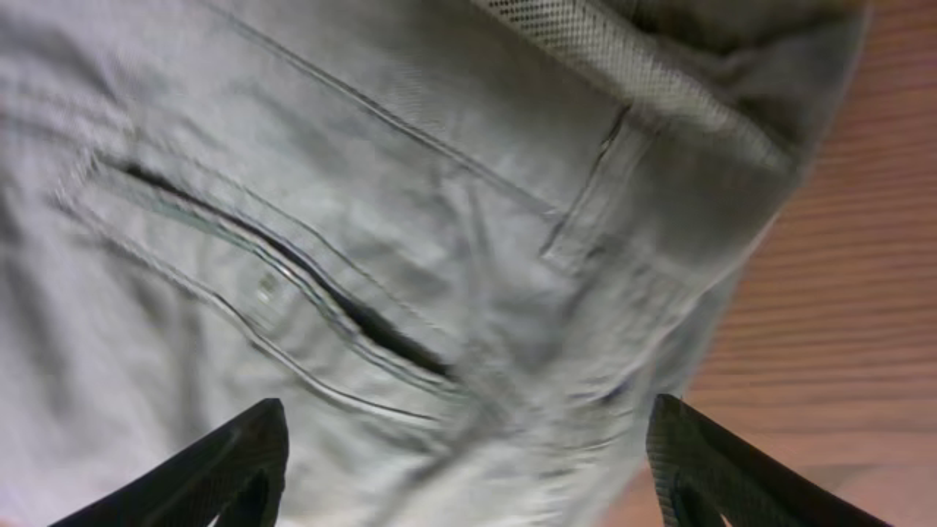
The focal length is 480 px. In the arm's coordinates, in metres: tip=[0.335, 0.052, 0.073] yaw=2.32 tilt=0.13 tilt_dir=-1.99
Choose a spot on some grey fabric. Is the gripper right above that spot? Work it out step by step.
Grey fabric: at (385, 212)
Going straight down, the gripper lands at: (477, 287)
Offset right in the picture ~ -0.032 m
Offset up in the picture ~ 0.027 m
Picture right, in the arm's axes = (cos(yaw), sin(yaw)) = (cos(2.32), sin(2.32)) = (-0.681, 0.732)
Picture up, in the arm's axes = (-sin(yaw), cos(yaw)) = (-0.732, -0.681)
Move = offset right * picture right + offset up * picture up = -0.032 * (-0.681, 0.732) + 0.027 * (-0.732, -0.681) = (0.002, -0.042) m
New position = tip + move = (0.335, 0.052) + (0.002, -0.042) = (0.337, 0.010) m
Distance to move = sqrt(0.002**2 + (-0.042)**2) = 0.042 m
Lined up (within 0.02 m)? 0.042 >= 0.02, so no
